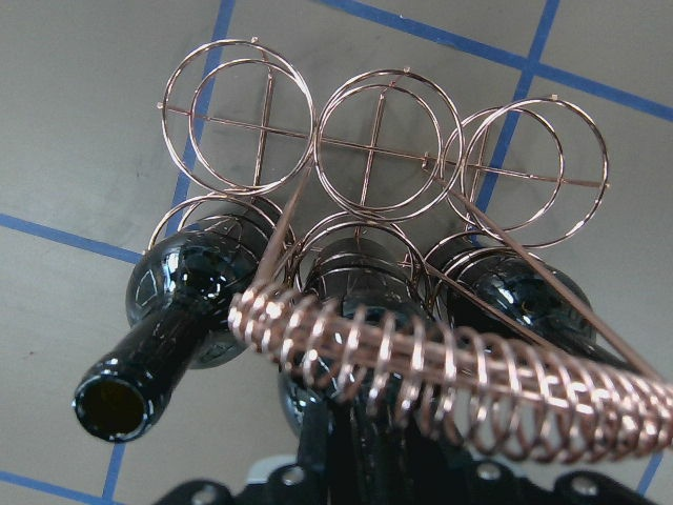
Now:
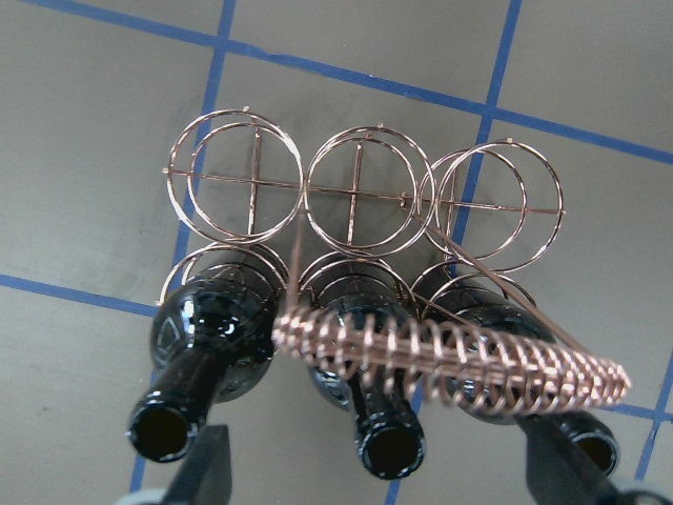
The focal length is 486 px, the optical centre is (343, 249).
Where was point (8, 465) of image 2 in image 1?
out of view
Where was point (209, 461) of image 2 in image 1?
on the gripper
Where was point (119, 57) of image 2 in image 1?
out of view
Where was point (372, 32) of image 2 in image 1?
out of view
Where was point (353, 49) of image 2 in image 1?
out of view
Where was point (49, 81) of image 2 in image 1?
out of view
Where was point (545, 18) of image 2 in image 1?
out of view
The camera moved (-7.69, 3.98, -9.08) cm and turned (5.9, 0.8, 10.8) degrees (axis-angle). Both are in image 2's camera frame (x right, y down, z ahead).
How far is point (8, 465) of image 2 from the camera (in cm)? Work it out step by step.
In image 1: out of view, so can't triangulate
Depth by eye ≈ 45.6 cm
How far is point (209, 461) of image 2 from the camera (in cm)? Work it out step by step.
In image 1: it moves with the camera, so can't triangulate
Depth by eye ≈ 12.4 cm
